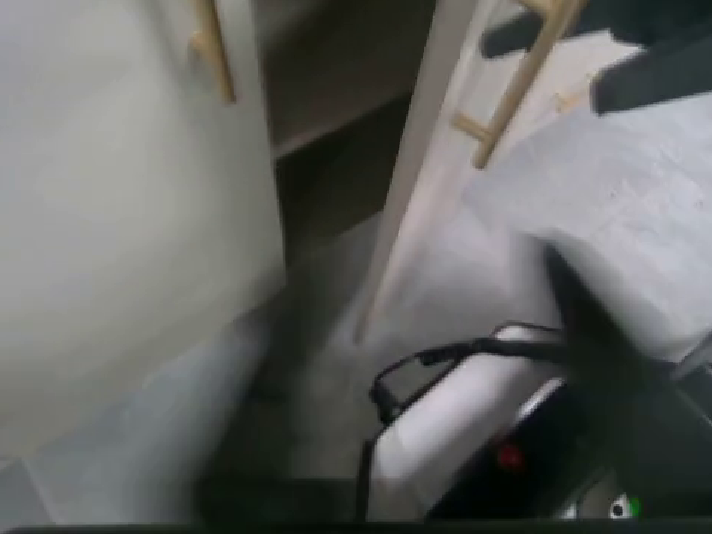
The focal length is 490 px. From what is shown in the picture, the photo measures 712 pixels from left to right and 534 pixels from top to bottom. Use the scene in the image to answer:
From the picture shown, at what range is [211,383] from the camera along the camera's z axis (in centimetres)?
73.3

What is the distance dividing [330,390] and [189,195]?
1.400 feet

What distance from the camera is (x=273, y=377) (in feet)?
2.467

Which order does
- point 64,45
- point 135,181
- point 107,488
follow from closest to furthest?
point 64,45, point 135,181, point 107,488

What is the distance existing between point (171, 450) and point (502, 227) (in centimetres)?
64.7

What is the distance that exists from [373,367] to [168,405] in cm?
30.4

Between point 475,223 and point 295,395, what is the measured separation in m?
0.432

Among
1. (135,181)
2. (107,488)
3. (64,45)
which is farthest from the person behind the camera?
(107,488)

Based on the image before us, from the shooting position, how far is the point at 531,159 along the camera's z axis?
92.2cm

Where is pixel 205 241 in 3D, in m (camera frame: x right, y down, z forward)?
(-0.153, -0.027, 0.513)

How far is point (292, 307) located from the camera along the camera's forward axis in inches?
30.96

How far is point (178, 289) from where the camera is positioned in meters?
0.563

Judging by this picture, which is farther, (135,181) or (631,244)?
(631,244)

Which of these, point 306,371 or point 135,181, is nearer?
point 135,181

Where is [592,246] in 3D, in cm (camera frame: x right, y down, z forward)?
(44.8, -3.8, 88.1)

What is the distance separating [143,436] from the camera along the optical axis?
27.55 inches

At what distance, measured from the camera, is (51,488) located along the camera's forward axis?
663mm

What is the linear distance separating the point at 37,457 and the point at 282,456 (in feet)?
1.038

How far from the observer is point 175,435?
27.79 inches

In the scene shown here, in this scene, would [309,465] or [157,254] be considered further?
[309,465]

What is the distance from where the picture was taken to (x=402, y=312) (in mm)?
809

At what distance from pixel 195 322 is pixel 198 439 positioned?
0.174 metres

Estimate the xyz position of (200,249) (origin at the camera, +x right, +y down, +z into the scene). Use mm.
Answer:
(-160, -18, 521)
